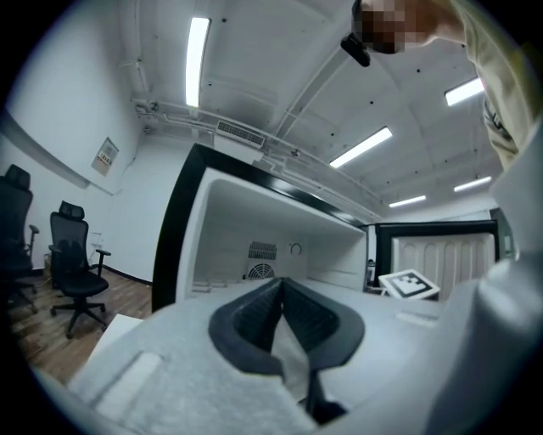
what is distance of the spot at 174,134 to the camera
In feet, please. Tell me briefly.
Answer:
Estimated at 6.9ft.
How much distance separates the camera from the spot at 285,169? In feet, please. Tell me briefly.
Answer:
Maybe 8.6ft.
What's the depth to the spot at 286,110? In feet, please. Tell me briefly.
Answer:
Roughly 6.0ft from the viewpoint.
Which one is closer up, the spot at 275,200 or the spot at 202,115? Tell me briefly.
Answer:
The spot at 275,200 is in front.
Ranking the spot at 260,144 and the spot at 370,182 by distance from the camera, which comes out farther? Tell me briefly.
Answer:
The spot at 370,182, I'd say.
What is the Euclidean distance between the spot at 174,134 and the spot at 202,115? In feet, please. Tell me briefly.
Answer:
It's about 2.7ft.
